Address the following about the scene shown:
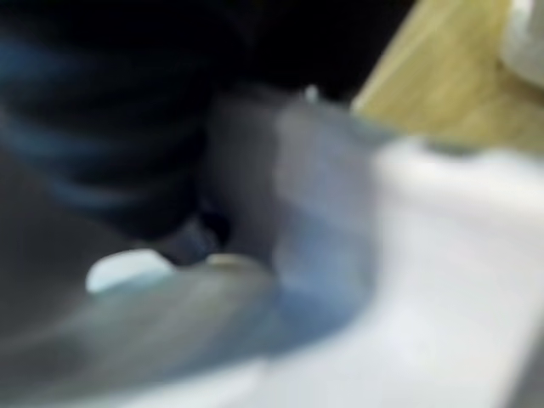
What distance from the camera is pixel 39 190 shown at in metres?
0.08

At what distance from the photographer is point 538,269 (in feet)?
0.29

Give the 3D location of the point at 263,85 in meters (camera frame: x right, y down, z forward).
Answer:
(0.001, -0.044, 0.090)

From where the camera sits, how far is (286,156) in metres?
0.10

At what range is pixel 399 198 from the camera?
96 mm

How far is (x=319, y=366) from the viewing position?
8.5 centimetres

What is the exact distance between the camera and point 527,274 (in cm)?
9.0

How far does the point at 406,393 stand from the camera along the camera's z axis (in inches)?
3.10

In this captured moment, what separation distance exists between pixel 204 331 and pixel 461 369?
0.272ft

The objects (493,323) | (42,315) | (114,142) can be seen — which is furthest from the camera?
(42,315)

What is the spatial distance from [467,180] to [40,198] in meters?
0.14

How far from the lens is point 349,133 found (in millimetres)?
97

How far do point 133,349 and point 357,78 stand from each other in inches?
4.75

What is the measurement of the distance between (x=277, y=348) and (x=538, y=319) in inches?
3.33

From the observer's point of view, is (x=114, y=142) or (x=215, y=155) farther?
(x=215, y=155)

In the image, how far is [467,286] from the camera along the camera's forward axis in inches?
3.59

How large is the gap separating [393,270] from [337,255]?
0.066 ft

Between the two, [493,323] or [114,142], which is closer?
[114,142]

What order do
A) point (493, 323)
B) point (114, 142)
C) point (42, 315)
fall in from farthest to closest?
1. point (42, 315)
2. point (493, 323)
3. point (114, 142)

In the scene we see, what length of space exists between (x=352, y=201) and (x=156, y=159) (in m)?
0.07

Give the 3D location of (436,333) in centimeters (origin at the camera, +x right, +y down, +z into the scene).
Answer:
(5.8, 3.8, 8.7)

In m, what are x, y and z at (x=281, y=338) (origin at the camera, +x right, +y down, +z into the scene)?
(0.008, 0.041, 0.091)

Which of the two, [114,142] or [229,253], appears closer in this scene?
[114,142]
